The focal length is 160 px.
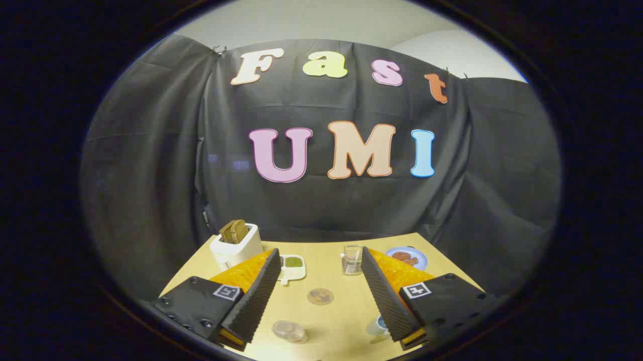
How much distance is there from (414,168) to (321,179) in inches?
20.93

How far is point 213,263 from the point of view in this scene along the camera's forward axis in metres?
0.493

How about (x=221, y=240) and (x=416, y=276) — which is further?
(x=221, y=240)

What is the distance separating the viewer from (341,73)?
0.666m

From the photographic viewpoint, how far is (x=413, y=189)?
33.89 inches

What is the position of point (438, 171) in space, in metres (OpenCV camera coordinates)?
(0.705, -0.113, 0.849)

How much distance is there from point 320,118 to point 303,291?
83.6 cm

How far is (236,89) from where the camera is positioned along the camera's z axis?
2.118 feet

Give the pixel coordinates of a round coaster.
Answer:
(321, 297)

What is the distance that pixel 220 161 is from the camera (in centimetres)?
73.9

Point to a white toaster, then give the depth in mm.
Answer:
(236, 246), 433 mm

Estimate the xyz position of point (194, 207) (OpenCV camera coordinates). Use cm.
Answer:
(-72.4, 12.9, 68.8)

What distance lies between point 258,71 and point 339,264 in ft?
3.829

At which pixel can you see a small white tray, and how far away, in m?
[293, 266], 0.545 m

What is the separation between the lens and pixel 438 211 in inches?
35.31

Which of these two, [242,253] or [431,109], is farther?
[431,109]

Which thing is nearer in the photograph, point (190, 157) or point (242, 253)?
point (242, 253)

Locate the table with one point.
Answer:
[341,311]

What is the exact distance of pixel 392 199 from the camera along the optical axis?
0.862 meters

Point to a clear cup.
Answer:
[352,259]

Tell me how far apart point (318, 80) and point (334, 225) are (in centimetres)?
89.6

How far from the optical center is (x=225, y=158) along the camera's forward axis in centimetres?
73.8
